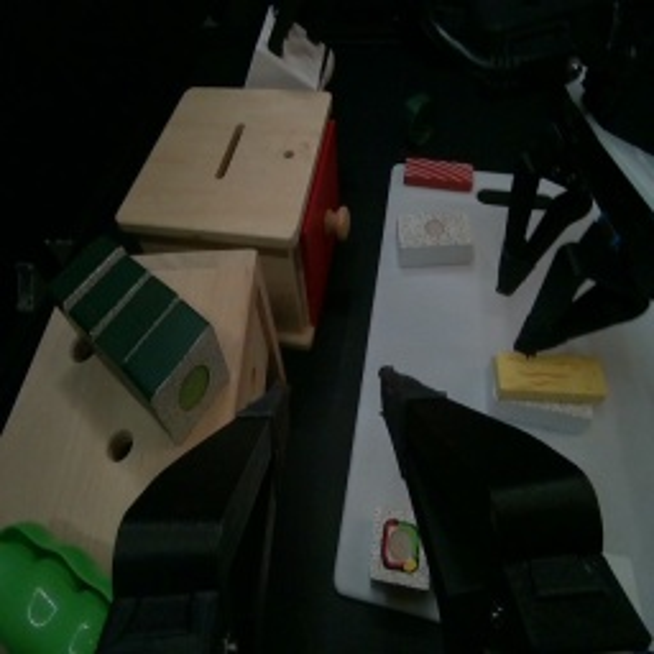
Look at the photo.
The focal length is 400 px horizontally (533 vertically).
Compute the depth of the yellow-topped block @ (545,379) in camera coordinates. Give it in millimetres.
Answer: Roughly 290 millimetres.
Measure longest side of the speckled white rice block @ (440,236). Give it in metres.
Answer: I'd put the speckled white rice block @ (440,236) at 0.067 metres.
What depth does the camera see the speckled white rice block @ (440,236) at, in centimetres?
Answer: Around 37.9 centimetres.
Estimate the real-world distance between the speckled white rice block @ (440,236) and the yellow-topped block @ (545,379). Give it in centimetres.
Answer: 13.9 centimetres
